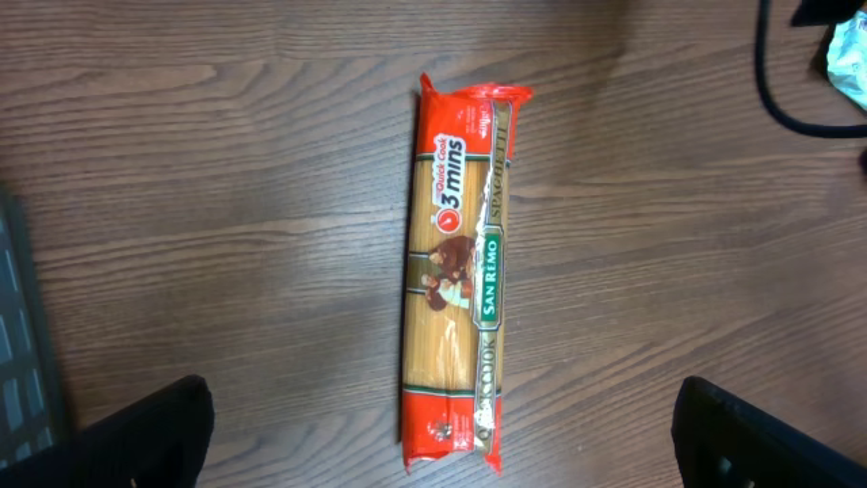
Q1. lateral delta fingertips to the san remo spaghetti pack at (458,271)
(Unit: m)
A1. Right by 0.02 metres

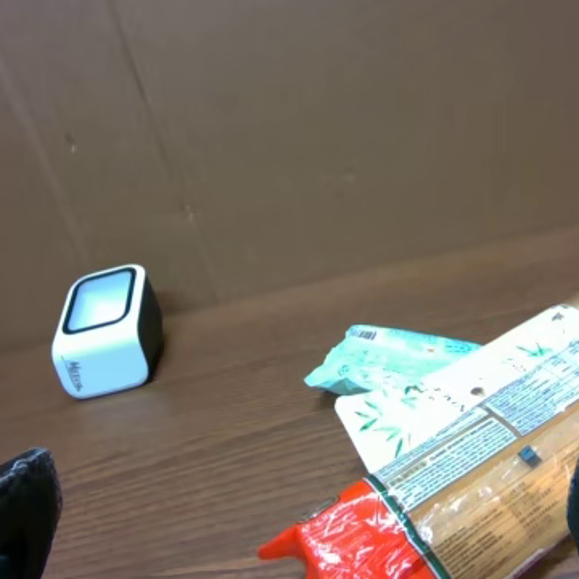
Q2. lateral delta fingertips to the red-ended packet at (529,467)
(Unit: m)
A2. Right by 0.11 metres

